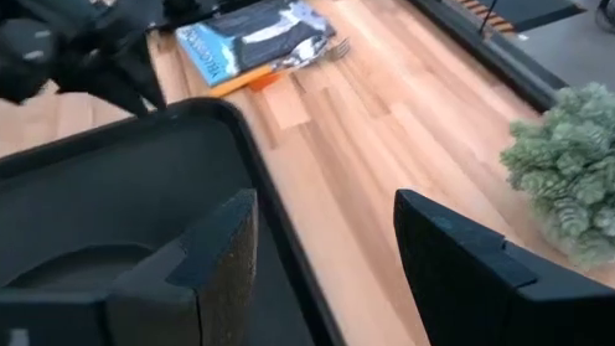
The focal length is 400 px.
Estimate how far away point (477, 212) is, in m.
0.41
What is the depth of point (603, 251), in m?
0.30
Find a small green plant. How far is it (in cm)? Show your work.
Position in the image: (598, 163)
Opposite edges: (597, 84), (597, 264)
Apparent size = 264 − 84 = 180 px
Actual size ≈ 14.8 cm
Distance from the camera = focal length × actual size ÷ apparent size = 400 × 14.8 ÷ 180 = 32.9 cm
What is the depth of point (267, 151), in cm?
49.3
